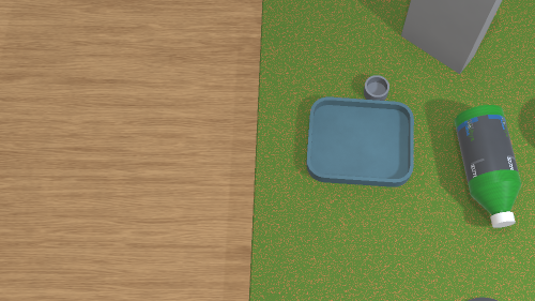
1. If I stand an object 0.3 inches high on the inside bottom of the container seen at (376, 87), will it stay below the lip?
yes
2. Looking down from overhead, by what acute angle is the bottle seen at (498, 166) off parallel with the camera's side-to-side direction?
85°
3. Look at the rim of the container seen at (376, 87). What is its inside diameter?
1.2 inches
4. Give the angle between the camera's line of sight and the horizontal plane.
66°
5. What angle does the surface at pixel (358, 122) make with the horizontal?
0°
